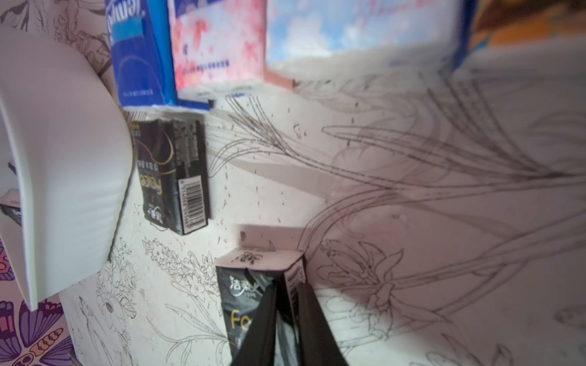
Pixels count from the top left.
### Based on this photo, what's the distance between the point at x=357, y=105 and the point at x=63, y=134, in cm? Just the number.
18.1

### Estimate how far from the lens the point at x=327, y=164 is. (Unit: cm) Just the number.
9.2

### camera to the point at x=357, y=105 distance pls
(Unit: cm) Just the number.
8.2

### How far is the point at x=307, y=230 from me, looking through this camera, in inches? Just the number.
4.0

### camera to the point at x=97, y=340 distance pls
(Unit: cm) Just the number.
35.6

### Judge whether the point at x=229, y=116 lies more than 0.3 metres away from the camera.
No

